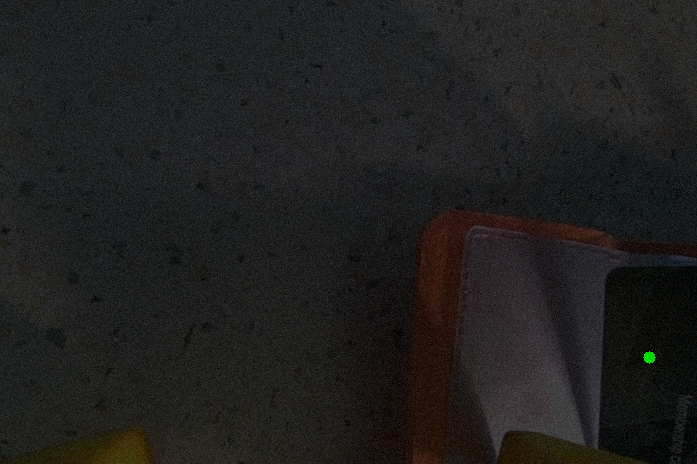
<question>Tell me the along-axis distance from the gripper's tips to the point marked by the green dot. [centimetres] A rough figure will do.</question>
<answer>I'd say 3 cm.</answer>
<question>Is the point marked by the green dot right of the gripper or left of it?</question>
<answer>The answer is right.</answer>
